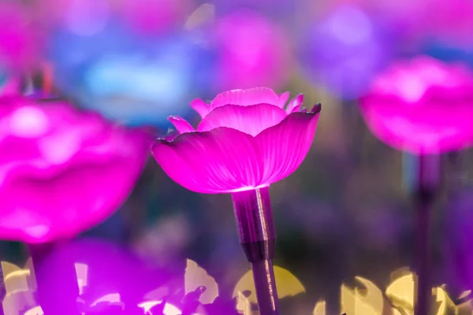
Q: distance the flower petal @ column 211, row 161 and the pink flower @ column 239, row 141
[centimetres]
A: 1.8 centimetres.
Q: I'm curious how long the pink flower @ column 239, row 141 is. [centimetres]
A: 8.5 centimetres.
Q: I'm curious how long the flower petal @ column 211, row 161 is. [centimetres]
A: 5.6 centimetres.
